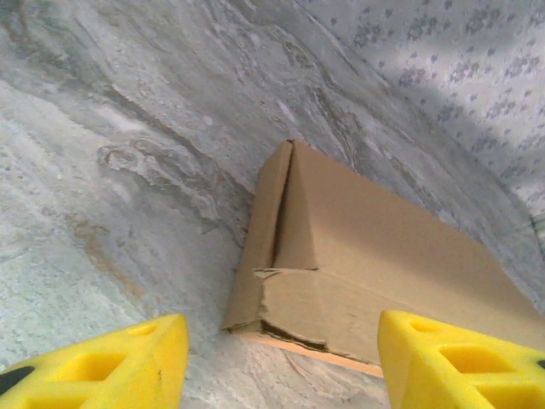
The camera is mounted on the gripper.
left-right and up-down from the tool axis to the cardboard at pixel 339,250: 4 cm to the right; 5 cm down
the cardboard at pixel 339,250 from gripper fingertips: 13 cm
